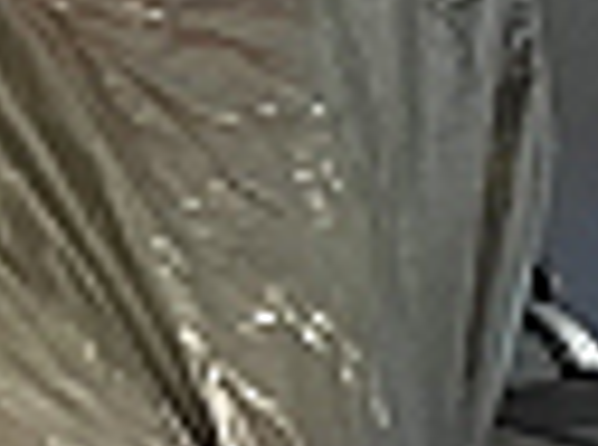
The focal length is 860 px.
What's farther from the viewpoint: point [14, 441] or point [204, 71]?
Point [204, 71]
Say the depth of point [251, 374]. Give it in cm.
13.0cm
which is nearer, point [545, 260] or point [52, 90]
Point [52, 90]
